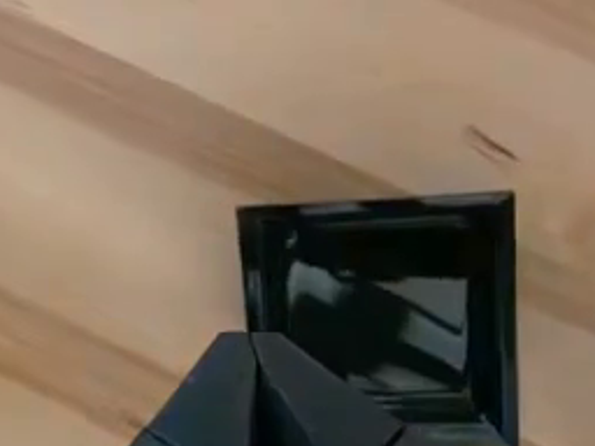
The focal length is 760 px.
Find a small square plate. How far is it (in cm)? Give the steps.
Location: (384, 321)
Endpoints: (246, 326), (514, 322)
Size in pixels = sqrt((514 - 246)^2 + (326 - 322)^2) = 268 px
True size: about 6.7 cm
Depth = focal length * true size / size in pixels = 760 * 6.7 / 268 = 19.0 cm
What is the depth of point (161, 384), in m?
0.214
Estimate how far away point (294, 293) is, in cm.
19.8
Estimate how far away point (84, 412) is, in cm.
22.1
